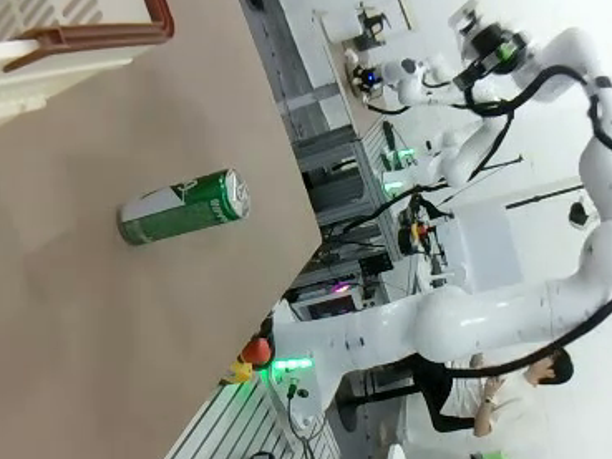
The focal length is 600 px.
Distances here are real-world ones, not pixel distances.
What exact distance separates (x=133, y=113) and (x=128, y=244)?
0.192 m

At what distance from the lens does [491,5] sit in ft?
13.004

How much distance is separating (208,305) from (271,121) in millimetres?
644

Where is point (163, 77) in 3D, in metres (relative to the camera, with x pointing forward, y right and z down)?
(0.866, -0.210, -0.231)

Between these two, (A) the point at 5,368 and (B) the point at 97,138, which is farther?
(B) the point at 97,138

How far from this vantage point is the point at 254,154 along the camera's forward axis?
47.36 inches

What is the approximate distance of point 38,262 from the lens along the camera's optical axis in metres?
0.510

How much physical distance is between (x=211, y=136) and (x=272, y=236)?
10.75 inches

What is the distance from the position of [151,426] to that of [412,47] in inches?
158.93

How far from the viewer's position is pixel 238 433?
3.379ft

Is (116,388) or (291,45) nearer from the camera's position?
(116,388)

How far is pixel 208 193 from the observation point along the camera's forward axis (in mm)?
612

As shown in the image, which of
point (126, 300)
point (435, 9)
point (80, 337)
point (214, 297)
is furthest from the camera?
point (435, 9)

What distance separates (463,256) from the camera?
2.880 metres

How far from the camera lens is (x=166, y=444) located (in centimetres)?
63.2

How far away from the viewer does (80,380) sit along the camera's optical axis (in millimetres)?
523

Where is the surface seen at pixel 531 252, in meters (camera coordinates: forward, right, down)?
(4.481, 1.762, 0.153)

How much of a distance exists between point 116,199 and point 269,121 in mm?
746

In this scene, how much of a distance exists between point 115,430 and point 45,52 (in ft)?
1.314

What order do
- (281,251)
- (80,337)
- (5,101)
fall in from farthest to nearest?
(281,251) → (80,337) → (5,101)

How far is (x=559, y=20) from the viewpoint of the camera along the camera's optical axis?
386.4cm

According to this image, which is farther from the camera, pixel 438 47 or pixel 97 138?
pixel 438 47

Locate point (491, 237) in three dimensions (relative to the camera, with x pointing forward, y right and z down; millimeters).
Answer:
(2837, 904, 28)
